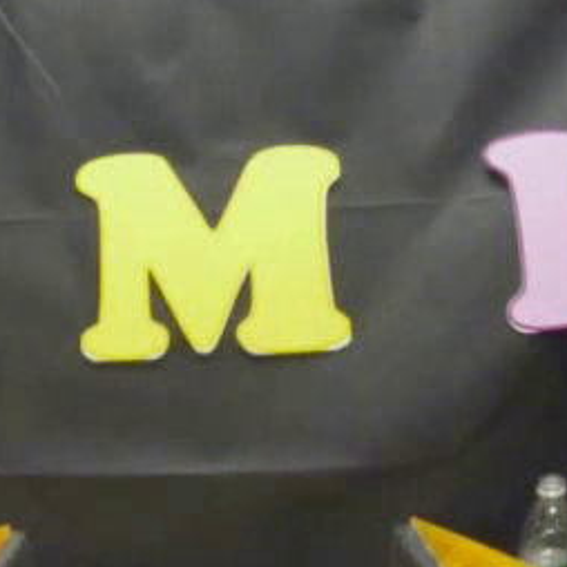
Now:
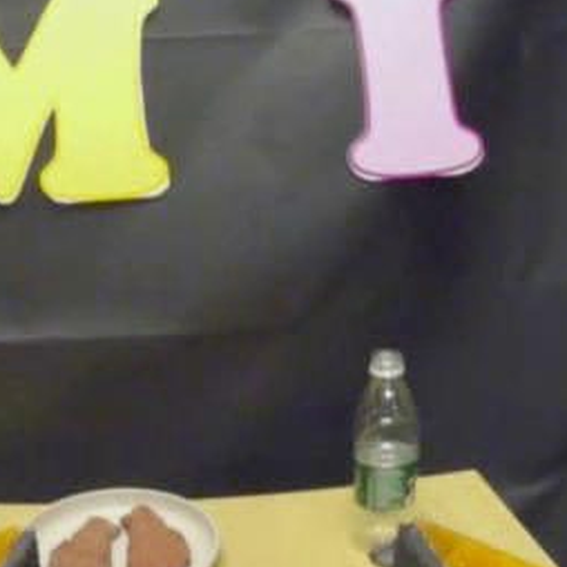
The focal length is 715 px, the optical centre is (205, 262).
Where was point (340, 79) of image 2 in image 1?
[498, 242]
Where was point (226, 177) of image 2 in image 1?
[400, 331]
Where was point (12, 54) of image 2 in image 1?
[211, 217]
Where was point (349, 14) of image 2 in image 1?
[505, 183]
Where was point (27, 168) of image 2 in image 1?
[225, 322]
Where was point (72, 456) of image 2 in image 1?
out of view
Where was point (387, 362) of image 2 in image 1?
[551, 484]
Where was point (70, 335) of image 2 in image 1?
[261, 468]
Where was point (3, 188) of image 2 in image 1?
[202, 339]
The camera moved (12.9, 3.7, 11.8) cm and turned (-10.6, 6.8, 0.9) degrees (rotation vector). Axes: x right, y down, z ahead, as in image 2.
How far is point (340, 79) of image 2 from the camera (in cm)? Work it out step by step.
Match in image 1: (498, 242)
Lens distortion: too large to triangulate
Estimated depth ≈ 83.5 cm
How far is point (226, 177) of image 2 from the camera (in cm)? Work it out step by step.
Match in image 1: (400, 331)
Lens distortion: too large to triangulate
Estimated depth ≈ 84.1 cm
